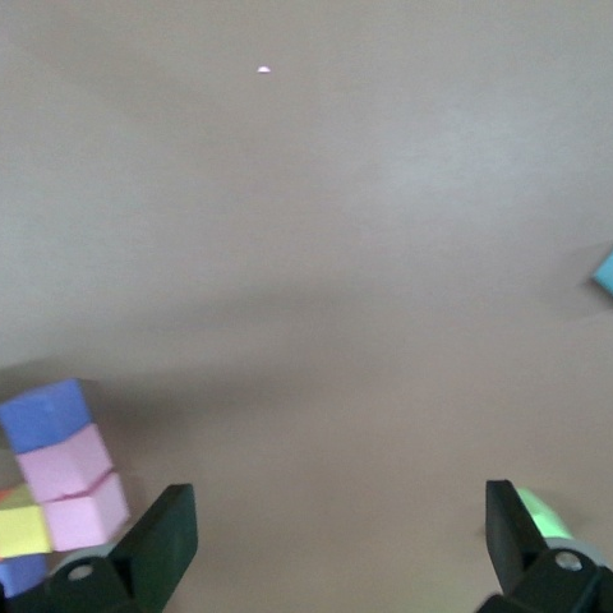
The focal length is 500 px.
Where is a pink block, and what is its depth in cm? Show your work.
Position in the image: (63, 469)
Edges: (57, 444), (78, 493)
Apparent size = √((78 − 57)² + (493 − 444)²) = 53 px
Real size ≈ 6.3 cm
Depth = focal length × real size / apparent size = 500 × 6.3 / 53 = 59.4 cm
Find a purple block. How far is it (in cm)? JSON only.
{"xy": [21, 574], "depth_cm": 59.5}
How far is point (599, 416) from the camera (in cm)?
62.5
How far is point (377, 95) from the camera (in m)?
0.550
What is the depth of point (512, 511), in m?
0.131
